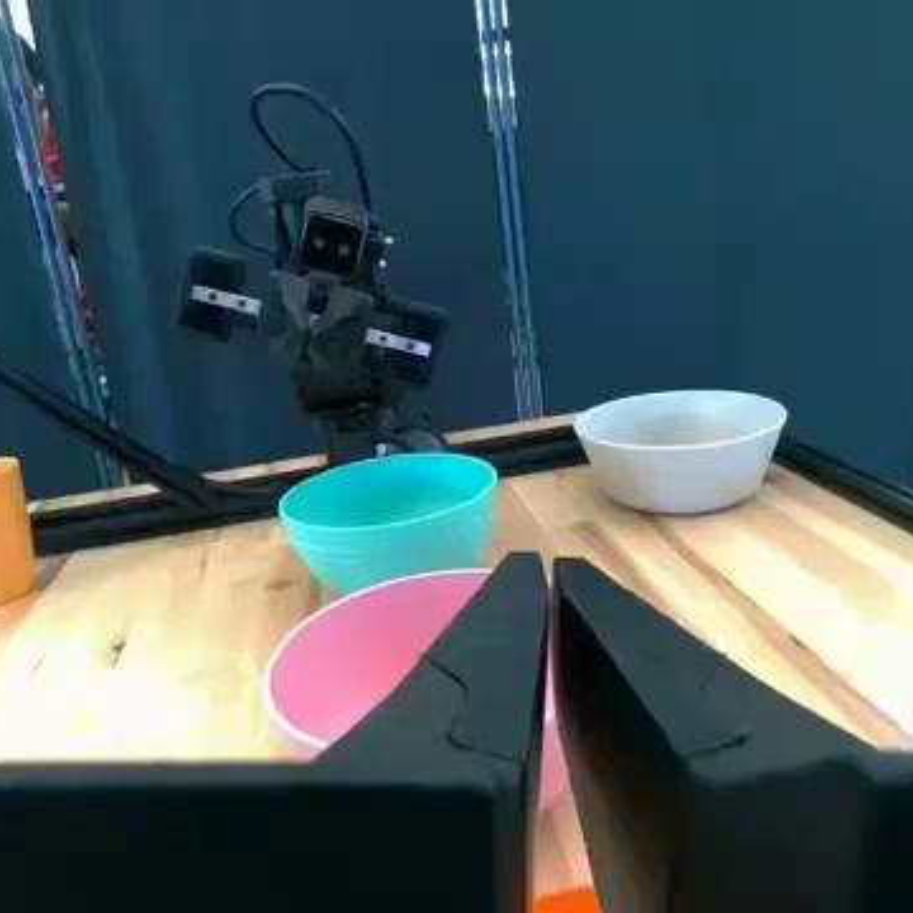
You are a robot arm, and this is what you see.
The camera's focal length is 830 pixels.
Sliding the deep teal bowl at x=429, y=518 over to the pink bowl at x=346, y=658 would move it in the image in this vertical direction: down.
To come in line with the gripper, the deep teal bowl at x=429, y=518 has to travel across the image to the right.
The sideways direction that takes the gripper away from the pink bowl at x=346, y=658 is right.
